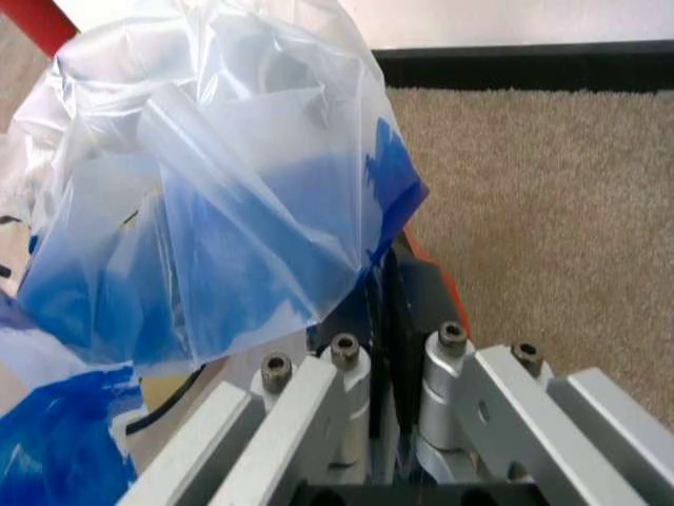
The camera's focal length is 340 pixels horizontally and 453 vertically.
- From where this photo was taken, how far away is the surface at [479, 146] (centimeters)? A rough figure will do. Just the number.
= 44
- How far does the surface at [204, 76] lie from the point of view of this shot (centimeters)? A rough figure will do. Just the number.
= 12
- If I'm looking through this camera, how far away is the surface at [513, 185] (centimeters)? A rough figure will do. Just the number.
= 41
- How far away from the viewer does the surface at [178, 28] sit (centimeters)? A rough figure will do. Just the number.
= 12
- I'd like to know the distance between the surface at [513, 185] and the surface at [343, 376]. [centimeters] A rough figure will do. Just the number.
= 40
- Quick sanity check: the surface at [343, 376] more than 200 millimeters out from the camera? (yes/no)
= No.
